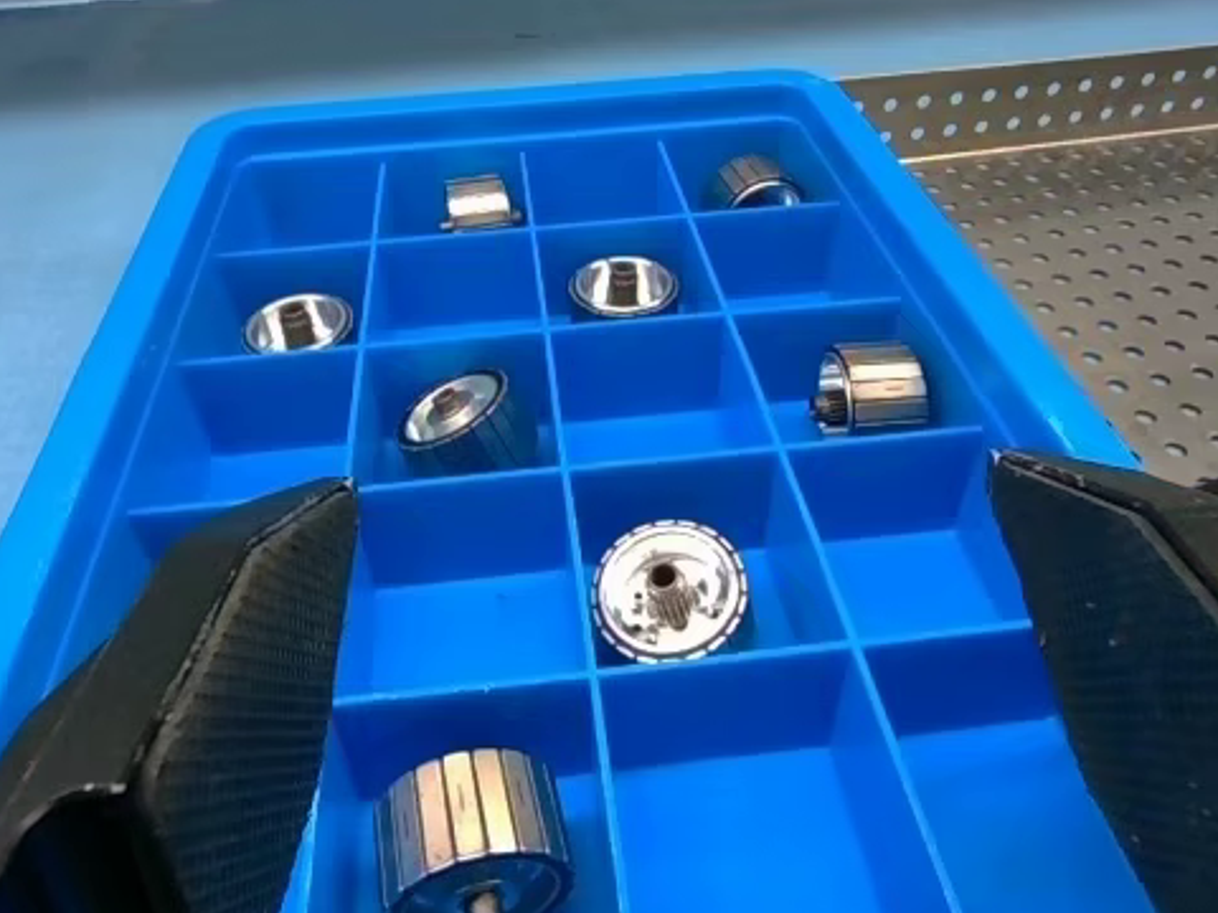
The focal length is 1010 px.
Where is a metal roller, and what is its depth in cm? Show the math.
Location: (470, 825)
Edges: (378, 862), (563, 831)
Apparent size = sqrt((563 - 378)^2 + (862 - 831)^2) = 188 px
True size: about 3.2 cm
Distance from the camera = focal length * true size / apparent size = 1010 * 3.2 / 188 = 17.2 cm
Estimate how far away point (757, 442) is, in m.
0.251
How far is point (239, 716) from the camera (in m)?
0.072
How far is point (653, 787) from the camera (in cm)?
20.3
